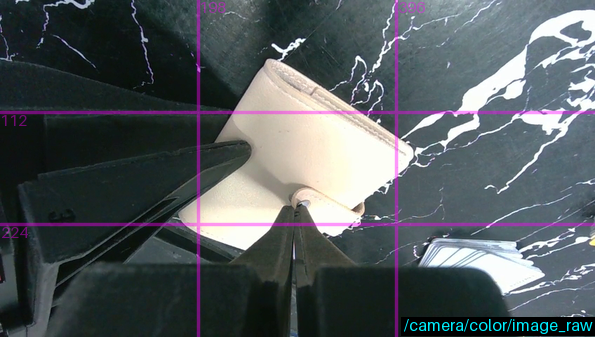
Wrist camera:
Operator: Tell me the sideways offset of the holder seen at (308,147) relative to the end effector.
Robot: Right: 0.7 centimetres.
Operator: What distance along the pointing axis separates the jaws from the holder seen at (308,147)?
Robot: 1.2 centimetres.
